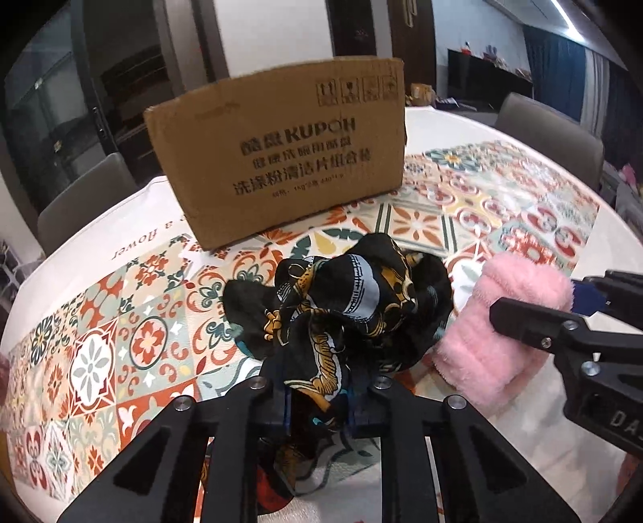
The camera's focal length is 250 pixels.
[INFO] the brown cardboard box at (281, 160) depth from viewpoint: 19 centimeters
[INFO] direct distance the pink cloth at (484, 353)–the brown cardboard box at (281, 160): 20 centimeters
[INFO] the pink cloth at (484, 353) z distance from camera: 10 centimeters
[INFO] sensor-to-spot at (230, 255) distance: 23 centimeters
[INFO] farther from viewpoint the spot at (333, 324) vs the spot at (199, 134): the spot at (199, 134)
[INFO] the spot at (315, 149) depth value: 20 centimeters
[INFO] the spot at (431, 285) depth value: 12 centimeters
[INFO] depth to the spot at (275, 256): 22 centimeters
